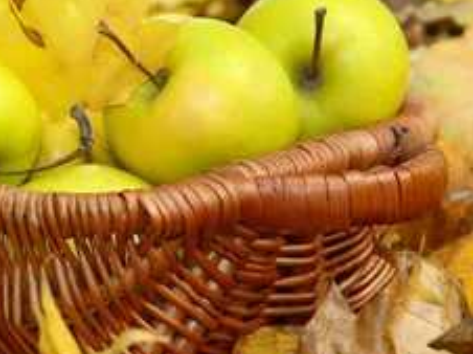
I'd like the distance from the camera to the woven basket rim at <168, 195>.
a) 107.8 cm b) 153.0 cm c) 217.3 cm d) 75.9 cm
d
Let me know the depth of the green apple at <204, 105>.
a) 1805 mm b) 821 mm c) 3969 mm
b
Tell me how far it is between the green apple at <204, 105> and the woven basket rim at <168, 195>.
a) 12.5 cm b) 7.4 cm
b
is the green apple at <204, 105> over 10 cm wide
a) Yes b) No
b
